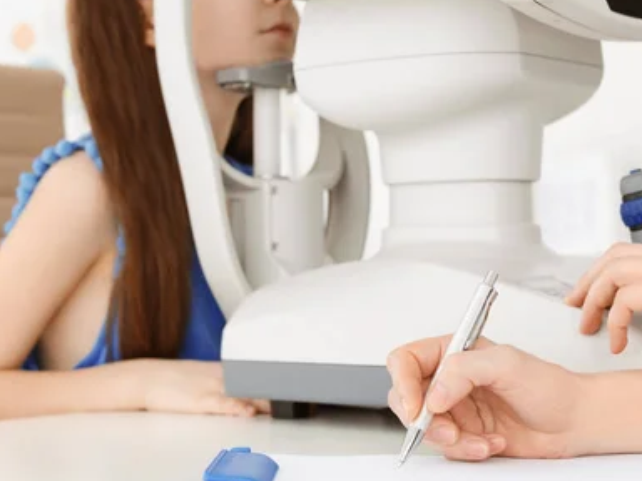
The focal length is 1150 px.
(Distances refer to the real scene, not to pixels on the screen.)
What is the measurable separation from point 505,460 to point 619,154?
2270mm

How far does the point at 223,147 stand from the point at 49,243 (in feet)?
0.77

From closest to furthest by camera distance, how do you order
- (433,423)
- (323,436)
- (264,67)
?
(433,423) → (323,436) → (264,67)

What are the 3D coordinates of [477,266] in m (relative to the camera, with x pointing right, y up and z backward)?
(0.11, -0.02, -0.81)

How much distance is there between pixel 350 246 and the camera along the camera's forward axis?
122 centimetres

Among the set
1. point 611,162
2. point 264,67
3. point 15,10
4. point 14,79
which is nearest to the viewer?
point 264,67

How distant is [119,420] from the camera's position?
2.93 feet

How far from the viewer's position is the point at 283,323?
2.79 feet

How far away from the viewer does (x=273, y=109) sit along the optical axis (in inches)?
43.0

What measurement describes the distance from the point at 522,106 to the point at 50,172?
0.51 m

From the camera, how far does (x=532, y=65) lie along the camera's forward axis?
2.77ft

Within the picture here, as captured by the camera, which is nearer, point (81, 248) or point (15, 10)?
point (81, 248)

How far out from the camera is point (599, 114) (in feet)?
9.60

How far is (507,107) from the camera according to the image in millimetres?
865

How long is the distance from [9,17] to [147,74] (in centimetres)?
263

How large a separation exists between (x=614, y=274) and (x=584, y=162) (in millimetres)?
2161

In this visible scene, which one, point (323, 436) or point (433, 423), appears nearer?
point (433, 423)

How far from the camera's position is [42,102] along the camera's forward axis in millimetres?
1631

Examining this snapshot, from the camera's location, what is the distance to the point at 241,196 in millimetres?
1063

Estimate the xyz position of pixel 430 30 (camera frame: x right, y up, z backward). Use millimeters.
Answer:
(80, 152, -832)

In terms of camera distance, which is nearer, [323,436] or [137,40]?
[323,436]

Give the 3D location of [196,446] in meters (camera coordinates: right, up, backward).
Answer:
(-0.08, -0.13, -0.74)

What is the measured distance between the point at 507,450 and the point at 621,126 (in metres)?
2.41
